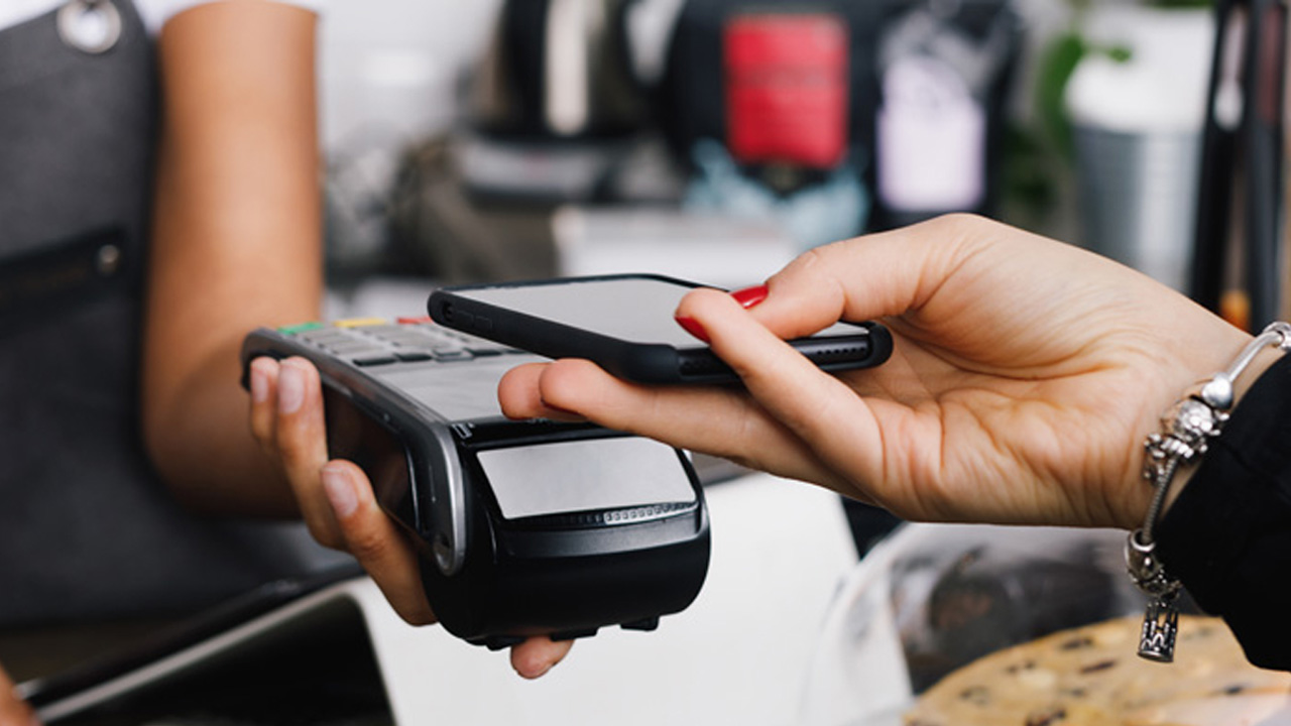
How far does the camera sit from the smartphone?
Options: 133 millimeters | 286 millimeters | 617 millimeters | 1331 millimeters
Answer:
617 millimeters
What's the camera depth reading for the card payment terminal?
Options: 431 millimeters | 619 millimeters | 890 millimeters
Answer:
619 millimeters
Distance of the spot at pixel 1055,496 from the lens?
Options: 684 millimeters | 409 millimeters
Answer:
684 millimeters
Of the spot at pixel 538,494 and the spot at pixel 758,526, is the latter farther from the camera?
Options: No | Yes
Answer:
Yes
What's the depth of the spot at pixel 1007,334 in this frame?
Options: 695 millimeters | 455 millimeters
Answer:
695 millimeters
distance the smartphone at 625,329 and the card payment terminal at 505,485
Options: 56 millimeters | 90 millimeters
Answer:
56 millimeters
